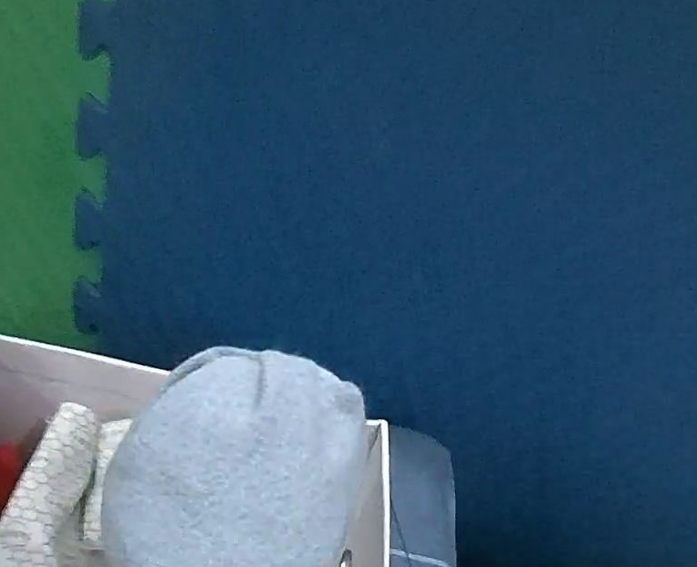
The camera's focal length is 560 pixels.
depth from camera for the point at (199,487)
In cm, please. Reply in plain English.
The point at (199,487) lies at roughly 8.3 centimeters from the camera.
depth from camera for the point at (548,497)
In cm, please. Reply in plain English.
The point at (548,497) lies at roughly 45.2 centimeters from the camera.
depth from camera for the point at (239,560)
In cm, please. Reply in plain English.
The point at (239,560) lies at roughly 8.2 centimeters from the camera.
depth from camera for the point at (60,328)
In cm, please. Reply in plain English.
The point at (60,328) lies at roughly 41.8 centimeters from the camera.
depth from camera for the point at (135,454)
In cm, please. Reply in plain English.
The point at (135,454) lies at roughly 8.5 centimeters from the camera.
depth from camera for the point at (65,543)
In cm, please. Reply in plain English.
The point at (65,543) lies at roughly 14.8 centimeters from the camera.
